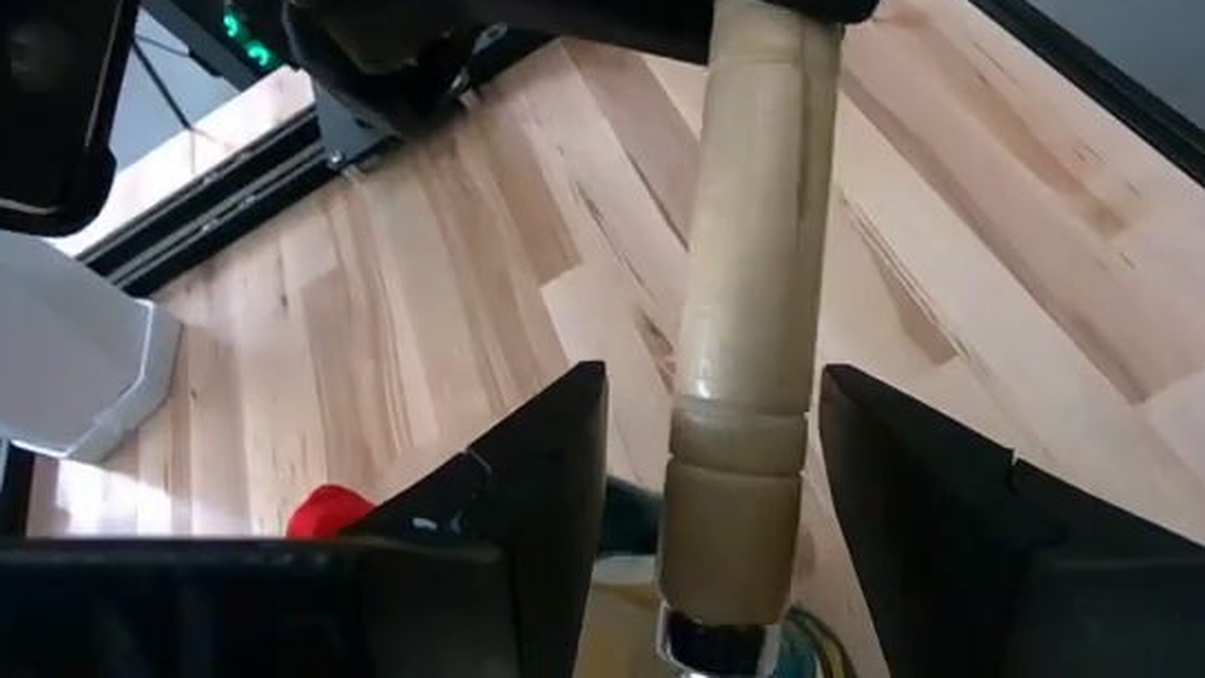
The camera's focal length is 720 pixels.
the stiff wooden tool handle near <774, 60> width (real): 1.6 centimetres.
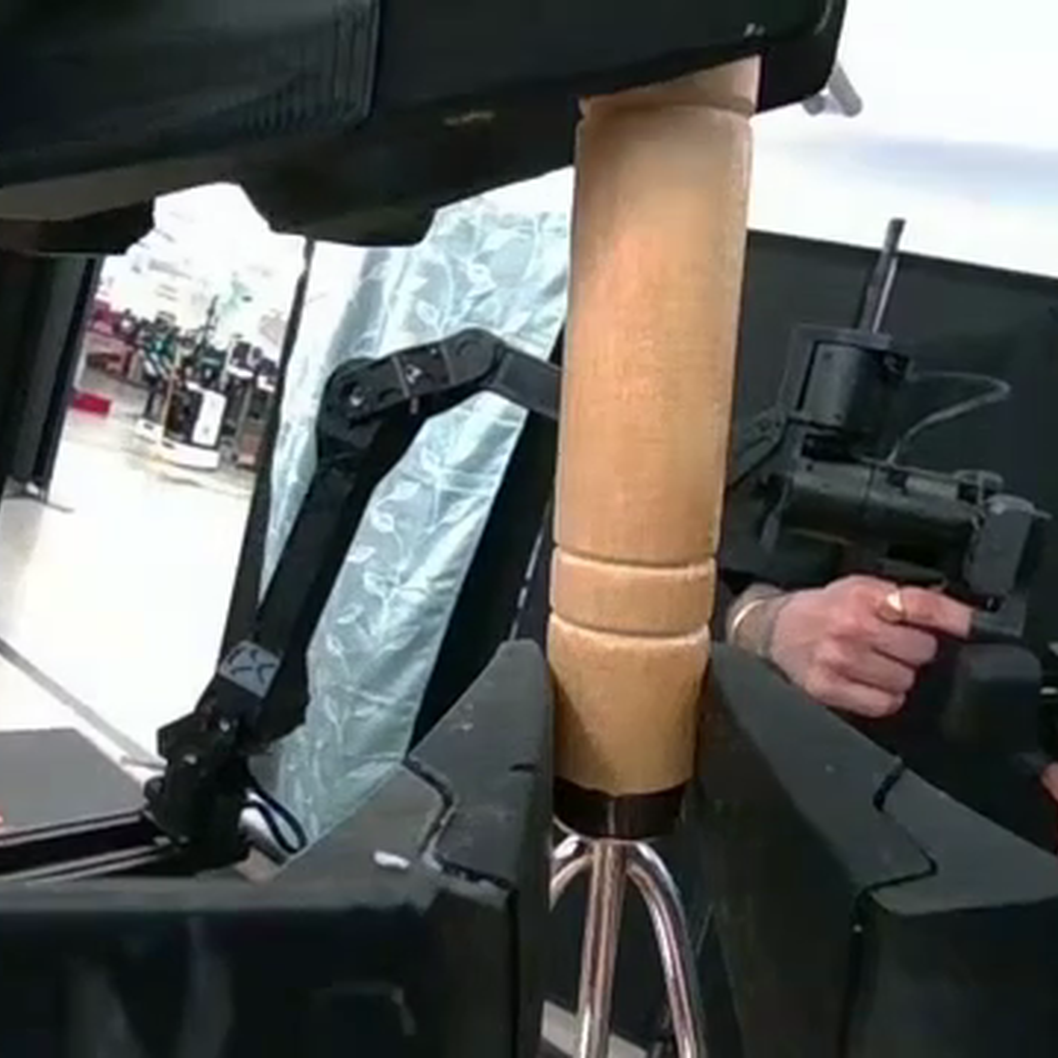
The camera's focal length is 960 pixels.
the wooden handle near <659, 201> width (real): 1.6 centimetres.
